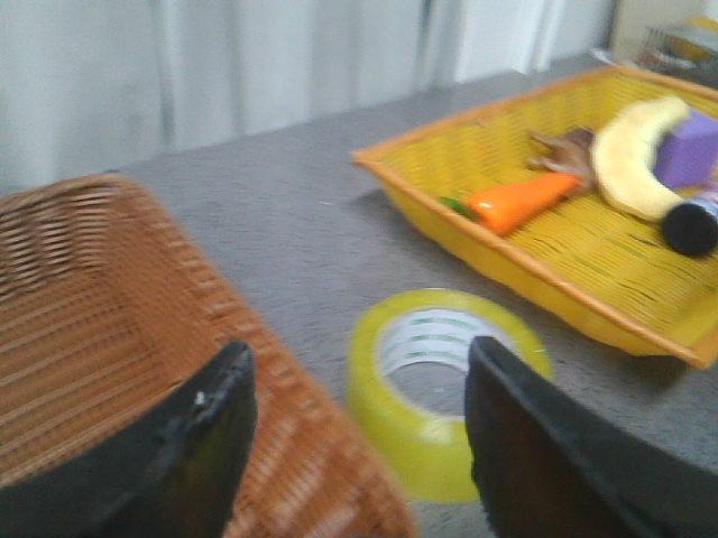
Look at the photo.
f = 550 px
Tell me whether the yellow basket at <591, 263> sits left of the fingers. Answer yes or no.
no
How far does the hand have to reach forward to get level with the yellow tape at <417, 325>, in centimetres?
20.7 centimetres
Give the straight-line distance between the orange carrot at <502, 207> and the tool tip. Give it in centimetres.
35.1 centimetres
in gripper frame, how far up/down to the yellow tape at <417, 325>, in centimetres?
down: 9.5 centimetres
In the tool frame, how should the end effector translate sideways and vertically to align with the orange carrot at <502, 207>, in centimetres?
right: 11.8 centimetres; down: 5.4 centimetres
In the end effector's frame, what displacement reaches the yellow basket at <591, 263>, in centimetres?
right: 19.2 centimetres; down: 9.9 centimetres; forward: 31.6 centimetres
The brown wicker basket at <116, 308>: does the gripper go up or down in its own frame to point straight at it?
down
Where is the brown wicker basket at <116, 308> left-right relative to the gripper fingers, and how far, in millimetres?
left: 157 millimetres
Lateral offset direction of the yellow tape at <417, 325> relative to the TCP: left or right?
right
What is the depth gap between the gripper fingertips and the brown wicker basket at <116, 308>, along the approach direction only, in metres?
0.233 metres
